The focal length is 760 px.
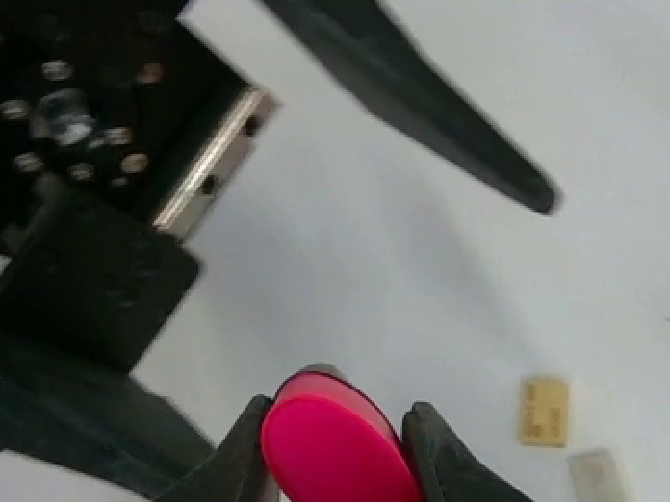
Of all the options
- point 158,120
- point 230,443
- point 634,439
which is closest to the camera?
point 230,443

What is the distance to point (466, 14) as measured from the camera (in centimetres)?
50.0

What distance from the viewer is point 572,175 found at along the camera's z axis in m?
0.429

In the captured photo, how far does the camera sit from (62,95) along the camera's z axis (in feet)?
0.572

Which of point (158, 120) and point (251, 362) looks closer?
point (158, 120)

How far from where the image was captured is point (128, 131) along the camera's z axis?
7.51 inches

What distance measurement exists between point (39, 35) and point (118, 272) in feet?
0.200

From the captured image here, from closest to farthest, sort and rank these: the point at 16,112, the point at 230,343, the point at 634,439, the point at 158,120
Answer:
1. the point at 16,112
2. the point at 158,120
3. the point at 634,439
4. the point at 230,343

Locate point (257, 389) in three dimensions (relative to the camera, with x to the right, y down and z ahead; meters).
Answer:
(-0.046, 0.083, 0.450)

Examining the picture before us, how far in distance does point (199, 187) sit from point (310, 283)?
26.0cm

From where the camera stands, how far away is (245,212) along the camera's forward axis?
0.504m

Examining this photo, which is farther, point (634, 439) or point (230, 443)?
point (634, 439)

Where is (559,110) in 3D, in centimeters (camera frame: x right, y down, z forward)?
(13.2, -8.2, 44.8)

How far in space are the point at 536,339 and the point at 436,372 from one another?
5.7cm

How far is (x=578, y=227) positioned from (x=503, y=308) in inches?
2.40

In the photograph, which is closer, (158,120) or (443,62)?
(158,120)

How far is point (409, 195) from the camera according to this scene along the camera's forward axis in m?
0.464

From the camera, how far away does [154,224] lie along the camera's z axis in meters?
0.203

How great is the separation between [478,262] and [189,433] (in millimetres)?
273

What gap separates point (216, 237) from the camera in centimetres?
50.5

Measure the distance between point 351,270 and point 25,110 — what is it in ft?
0.980

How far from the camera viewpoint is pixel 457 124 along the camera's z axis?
160mm

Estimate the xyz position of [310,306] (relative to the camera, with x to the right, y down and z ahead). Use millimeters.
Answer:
(-14, 34, 458)
